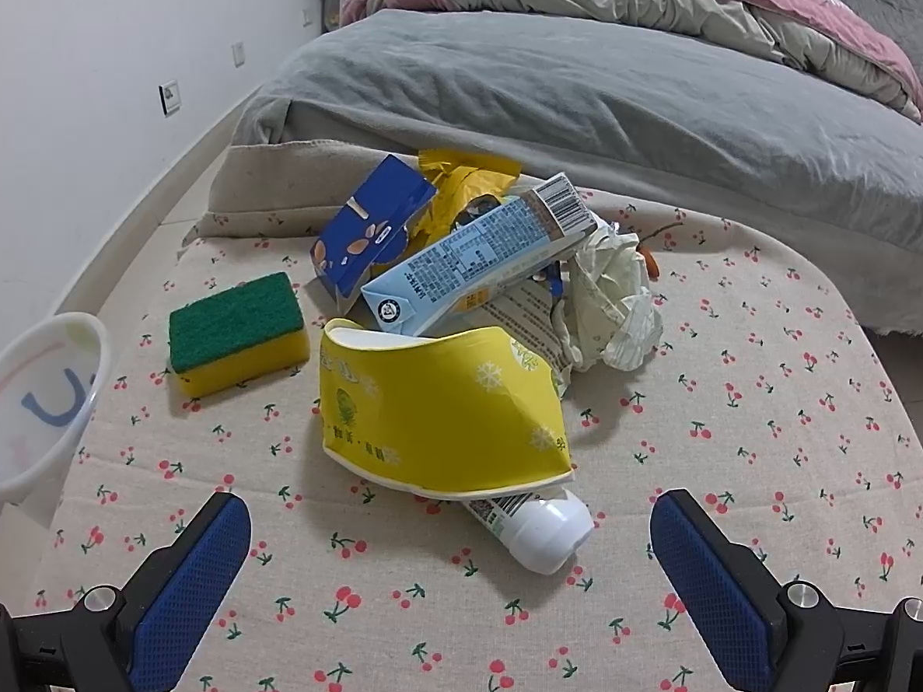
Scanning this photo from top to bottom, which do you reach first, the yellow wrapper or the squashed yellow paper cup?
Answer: the yellow wrapper
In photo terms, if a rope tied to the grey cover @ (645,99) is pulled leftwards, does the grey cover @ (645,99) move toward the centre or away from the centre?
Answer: toward the centre
